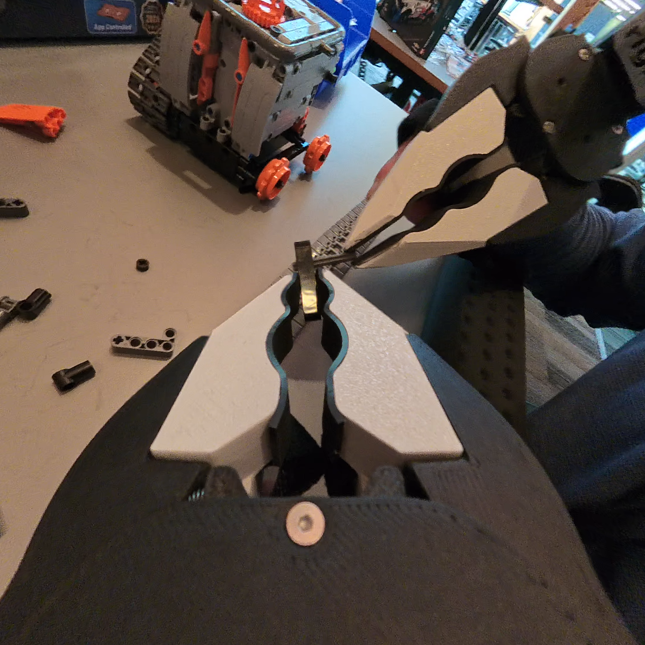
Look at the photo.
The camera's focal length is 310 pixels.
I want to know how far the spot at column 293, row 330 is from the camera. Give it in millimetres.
218 millimetres
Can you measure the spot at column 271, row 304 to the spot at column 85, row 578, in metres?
0.08 metres
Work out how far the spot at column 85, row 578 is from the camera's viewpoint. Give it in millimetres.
44 millimetres
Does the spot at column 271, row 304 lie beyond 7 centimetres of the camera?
Yes
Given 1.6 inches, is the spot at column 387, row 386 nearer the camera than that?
No
